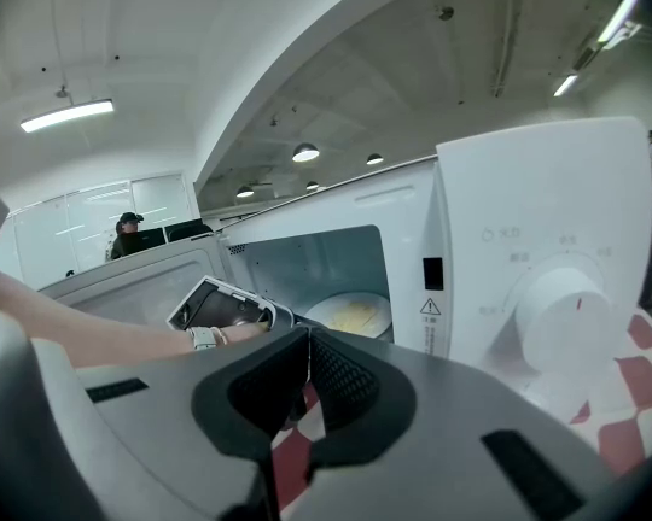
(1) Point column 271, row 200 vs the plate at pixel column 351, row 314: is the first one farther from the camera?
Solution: yes
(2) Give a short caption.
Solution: A gripper faces an open white microwave with a plate inside while a person's arm reaches in from the left.
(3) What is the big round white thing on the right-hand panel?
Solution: A control knob
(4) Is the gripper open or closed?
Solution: Closed or nearly closed
